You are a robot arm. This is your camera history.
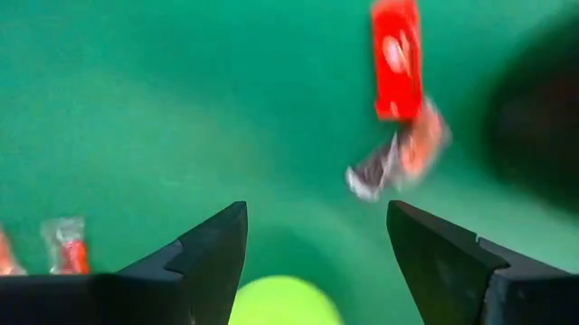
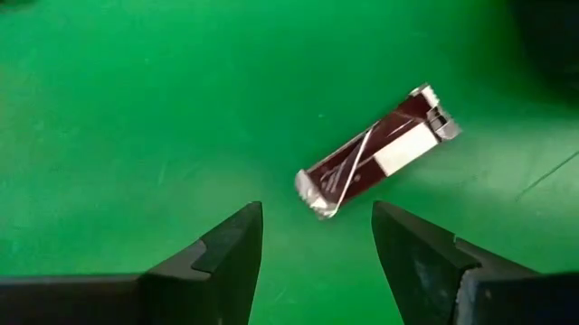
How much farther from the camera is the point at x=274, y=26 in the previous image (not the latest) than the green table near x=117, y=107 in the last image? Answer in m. 0.048
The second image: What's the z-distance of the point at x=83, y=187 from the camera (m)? 0.199
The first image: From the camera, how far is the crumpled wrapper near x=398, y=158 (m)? 0.236
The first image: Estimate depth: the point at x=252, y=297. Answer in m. 0.249
